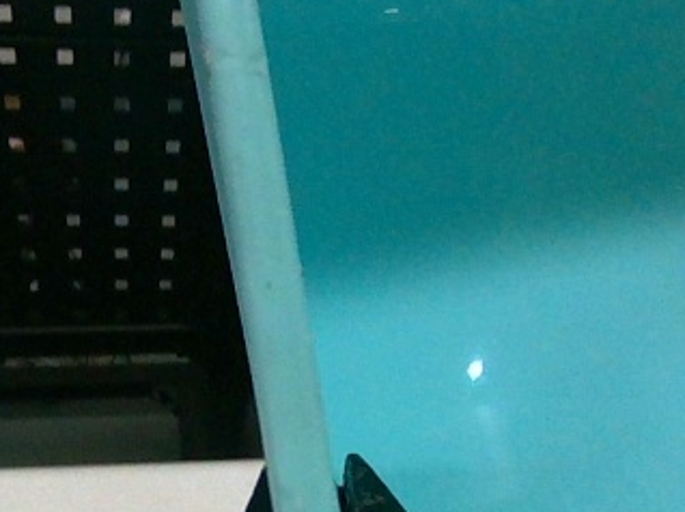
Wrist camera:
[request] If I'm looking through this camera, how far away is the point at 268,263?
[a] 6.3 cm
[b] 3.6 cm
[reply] [a] 6.3 cm
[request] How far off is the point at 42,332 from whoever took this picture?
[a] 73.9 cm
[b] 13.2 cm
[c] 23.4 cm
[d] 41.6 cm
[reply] [a] 73.9 cm
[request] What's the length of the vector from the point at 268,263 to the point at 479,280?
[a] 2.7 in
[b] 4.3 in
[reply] [b] 4.3 in
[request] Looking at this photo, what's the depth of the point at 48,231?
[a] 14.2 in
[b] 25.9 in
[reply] [b] 25.9 in
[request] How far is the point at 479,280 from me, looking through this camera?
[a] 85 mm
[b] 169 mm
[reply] [b] 169 mm
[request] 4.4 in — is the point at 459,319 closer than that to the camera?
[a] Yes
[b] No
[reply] [b] No
